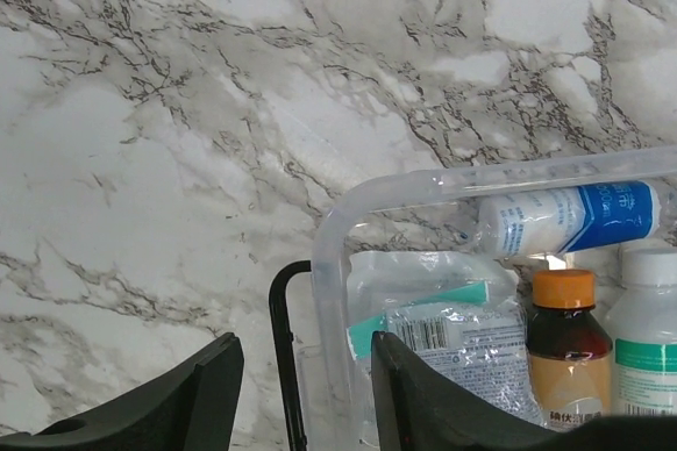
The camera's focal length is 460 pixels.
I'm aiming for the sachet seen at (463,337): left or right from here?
right
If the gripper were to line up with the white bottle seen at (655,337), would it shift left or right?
right
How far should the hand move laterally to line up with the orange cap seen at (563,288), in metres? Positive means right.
0.126
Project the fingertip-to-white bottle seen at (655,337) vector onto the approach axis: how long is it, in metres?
0.041
